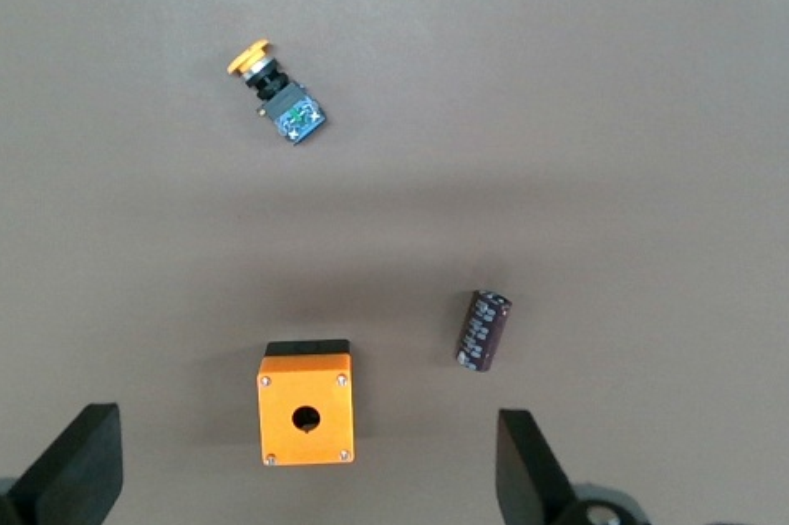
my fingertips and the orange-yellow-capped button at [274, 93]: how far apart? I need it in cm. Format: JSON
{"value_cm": 36}
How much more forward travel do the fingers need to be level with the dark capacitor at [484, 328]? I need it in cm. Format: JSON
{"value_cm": 35}
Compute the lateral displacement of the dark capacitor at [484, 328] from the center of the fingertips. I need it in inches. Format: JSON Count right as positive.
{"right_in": 5}
